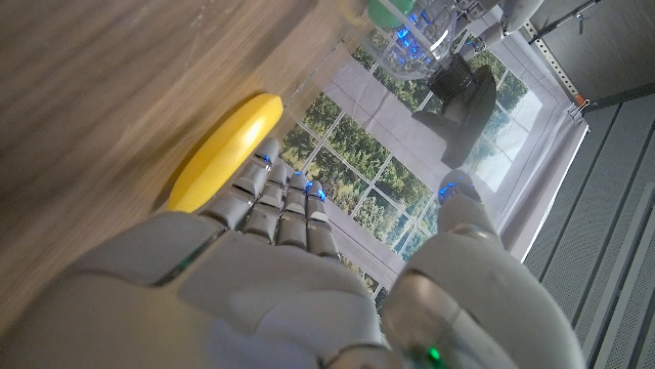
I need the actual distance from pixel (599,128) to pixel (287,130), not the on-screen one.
2.128 m
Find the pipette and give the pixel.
I can't see the pipette here.
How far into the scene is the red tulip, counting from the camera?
I'd need a view that shows the red tulip, and this one doesn't.
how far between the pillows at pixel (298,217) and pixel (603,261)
I can't tell, because I don't see any pillows.
